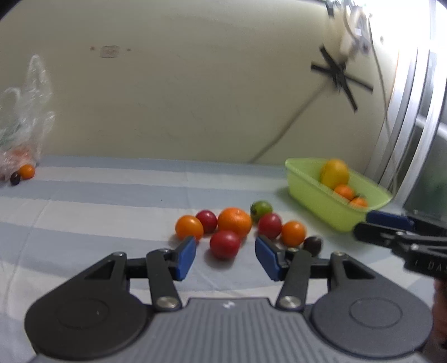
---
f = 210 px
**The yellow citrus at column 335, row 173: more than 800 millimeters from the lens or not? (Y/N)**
N

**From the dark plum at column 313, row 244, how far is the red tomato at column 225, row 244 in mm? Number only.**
103

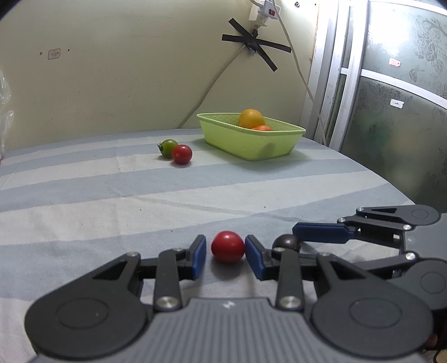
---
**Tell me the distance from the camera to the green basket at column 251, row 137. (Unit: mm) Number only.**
298

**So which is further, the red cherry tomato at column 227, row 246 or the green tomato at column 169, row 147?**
green tomato

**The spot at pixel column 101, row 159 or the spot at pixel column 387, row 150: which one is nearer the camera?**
spot at pixel column 101, row 159

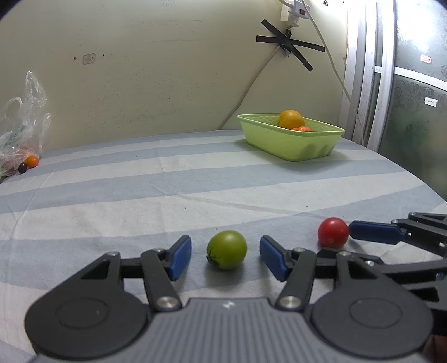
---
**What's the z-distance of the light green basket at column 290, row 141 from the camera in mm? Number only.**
298

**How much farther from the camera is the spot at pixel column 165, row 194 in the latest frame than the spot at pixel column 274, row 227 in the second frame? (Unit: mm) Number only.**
32

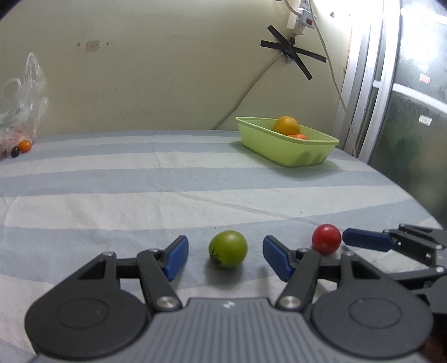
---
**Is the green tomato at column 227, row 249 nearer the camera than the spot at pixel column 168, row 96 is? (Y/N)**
Y

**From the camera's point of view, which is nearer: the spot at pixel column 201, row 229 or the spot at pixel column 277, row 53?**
spot at pixel column 201, row 229

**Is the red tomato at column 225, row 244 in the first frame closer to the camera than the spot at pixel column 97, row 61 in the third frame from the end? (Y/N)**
Y

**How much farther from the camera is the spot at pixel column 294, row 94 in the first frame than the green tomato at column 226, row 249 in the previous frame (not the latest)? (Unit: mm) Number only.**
264

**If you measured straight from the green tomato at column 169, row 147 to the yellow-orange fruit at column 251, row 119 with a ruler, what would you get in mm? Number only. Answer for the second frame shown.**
198

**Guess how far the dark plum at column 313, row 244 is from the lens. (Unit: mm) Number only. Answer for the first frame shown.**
219

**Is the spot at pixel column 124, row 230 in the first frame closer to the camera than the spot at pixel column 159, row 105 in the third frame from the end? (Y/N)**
Y

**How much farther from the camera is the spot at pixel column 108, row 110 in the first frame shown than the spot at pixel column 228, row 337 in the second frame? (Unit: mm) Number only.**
283

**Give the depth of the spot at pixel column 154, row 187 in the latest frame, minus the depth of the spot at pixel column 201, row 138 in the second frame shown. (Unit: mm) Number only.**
-191

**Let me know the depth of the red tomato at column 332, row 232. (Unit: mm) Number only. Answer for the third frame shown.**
158

